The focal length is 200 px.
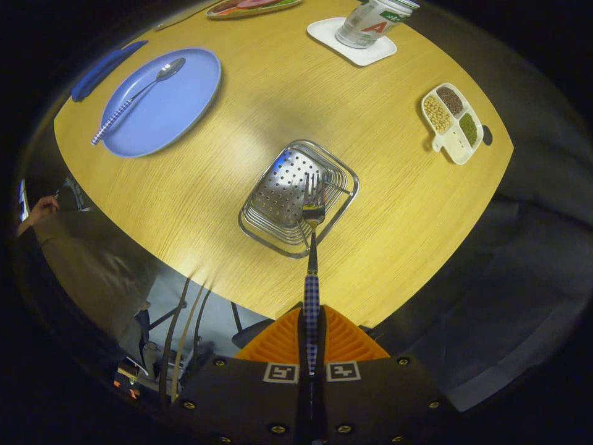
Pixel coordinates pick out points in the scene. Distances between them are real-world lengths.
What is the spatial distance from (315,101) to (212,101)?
0.447 ft

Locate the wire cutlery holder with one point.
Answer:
[278,204]

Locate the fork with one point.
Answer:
(312, 247)

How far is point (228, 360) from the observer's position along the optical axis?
0.215ft

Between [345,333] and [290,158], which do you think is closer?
[345,333]

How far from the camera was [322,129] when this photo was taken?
23.8cm

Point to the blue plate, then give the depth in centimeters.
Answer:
[185,105], 19.4 centimeters

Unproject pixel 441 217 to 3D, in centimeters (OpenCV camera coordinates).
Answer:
(26.8, -1.4, 30.7)

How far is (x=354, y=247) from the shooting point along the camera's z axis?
30.4 cm

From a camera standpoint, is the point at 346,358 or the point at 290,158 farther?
the point at 290,158

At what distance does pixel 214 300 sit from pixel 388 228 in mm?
928

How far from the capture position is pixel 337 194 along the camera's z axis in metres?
0.27

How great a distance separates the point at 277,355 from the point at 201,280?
25.9cm

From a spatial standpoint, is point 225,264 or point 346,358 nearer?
point 346,358

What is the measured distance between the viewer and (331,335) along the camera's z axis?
0.10m

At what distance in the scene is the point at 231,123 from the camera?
222mm

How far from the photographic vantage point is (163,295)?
2.759 ft

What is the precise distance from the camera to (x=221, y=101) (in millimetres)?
208

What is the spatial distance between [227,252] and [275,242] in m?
0.07

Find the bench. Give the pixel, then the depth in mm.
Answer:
(296,99), 219 mm

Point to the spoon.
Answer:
[172, 68]

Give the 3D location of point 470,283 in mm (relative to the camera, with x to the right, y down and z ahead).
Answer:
(494, 197, 395)
